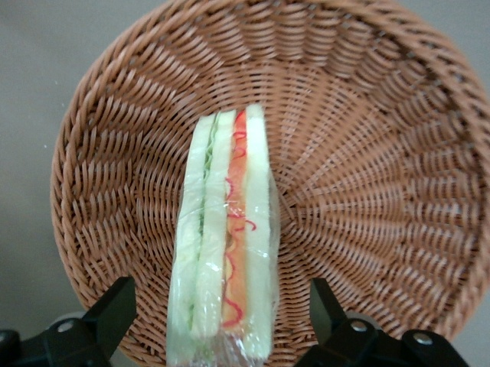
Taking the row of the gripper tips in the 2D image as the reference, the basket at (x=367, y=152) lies above it.
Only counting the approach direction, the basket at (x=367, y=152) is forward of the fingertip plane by 6.4 cm.
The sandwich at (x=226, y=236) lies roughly 3.2 cm from the fingertips.
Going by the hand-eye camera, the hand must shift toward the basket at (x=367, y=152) up.
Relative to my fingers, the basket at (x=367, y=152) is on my right.
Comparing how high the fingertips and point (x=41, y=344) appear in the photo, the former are higher.
